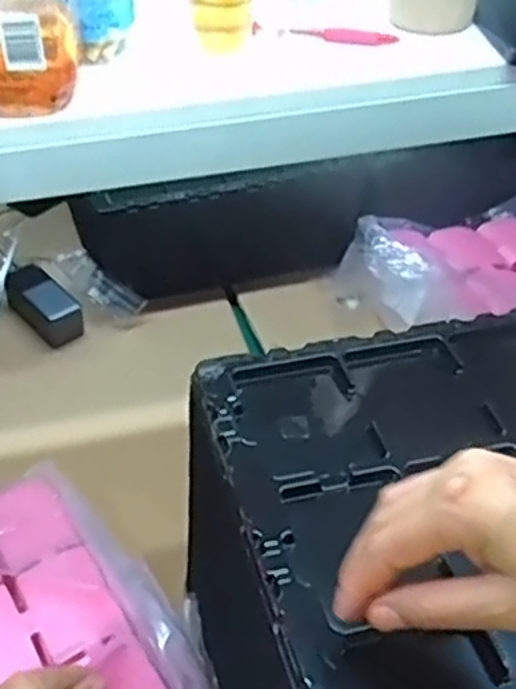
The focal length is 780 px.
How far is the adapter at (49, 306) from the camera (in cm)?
109.1
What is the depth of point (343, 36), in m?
0.604
